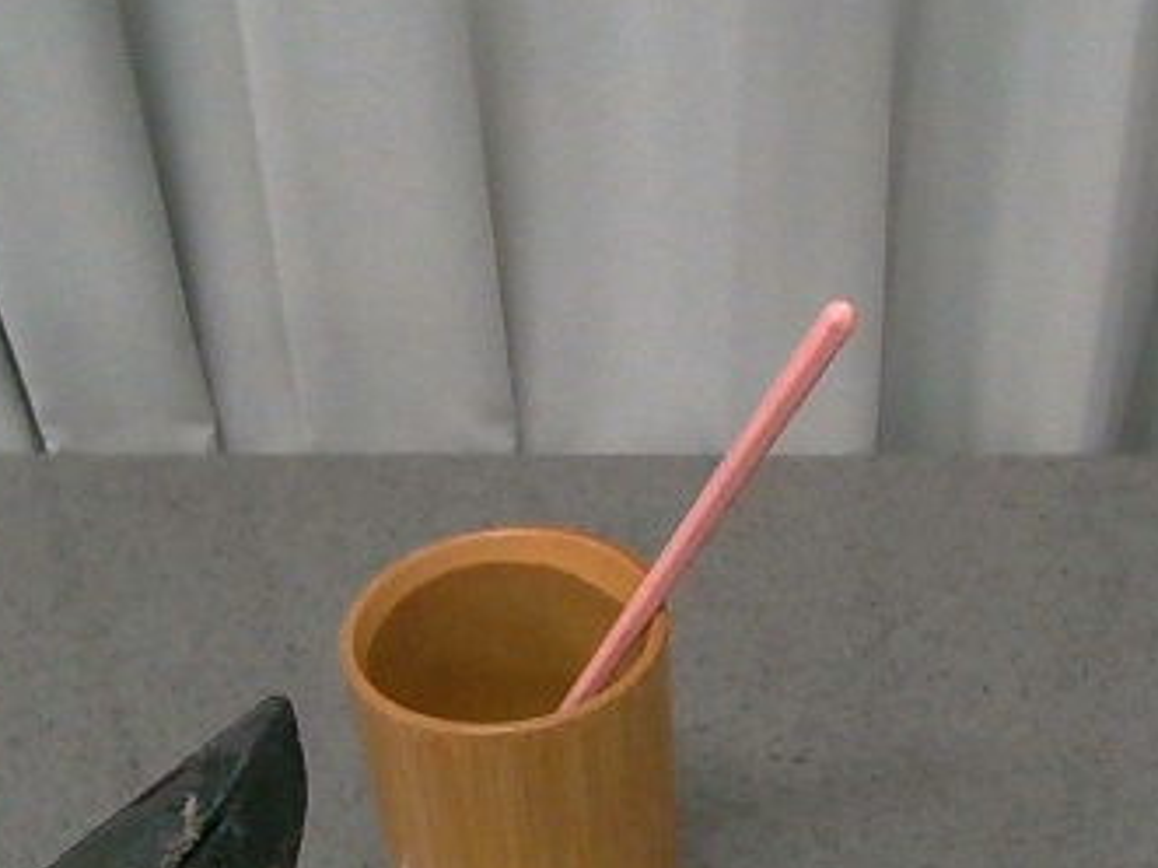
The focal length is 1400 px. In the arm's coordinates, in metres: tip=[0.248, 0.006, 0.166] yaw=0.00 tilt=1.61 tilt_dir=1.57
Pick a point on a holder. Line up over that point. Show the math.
Holder: at (516, 796)
Going straight down, the gripper lands: below the image
Gap right in the image ≈ -0.063 m
Gap up in the image ≈ 0.170 m
Image right, in the arm's axes = (cos(yaw), sin(yaw)) = (cos(0.00), sin(0.00)) = (1.000, 0.000)
Image up, in the arm's axes = (-sin(yaw), cos(yaw)) = (0.000, 1.000)
Move = gap right × image right + gap up × image up = -0.063 × (1.000, 0.000) + 0.170 × (0.000, 1.000) = (-0.063, 0.170) m
Target = tip + move = (0.248, 0.006) + (-0.063, 0.170) = (0.185, 0.176) m
Length of the move = √((-0.063)² + 0.170²) = 0.181 m
Lined up already (within 0.02 m)? 0.181 ≥ 0.02, so no
